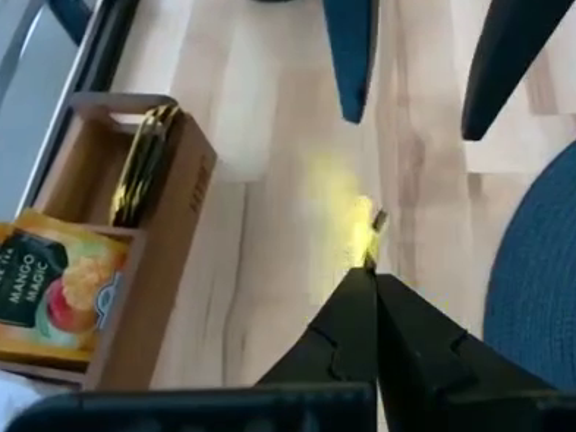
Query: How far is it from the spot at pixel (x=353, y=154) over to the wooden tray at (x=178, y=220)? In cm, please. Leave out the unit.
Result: 12.0
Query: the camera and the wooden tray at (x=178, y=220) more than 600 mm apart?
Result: nope
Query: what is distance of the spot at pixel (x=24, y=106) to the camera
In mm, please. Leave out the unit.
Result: 1678
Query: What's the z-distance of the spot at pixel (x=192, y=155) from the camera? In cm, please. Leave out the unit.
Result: 30.8
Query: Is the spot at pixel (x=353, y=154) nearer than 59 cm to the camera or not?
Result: yep
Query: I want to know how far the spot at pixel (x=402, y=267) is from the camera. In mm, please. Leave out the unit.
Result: 274
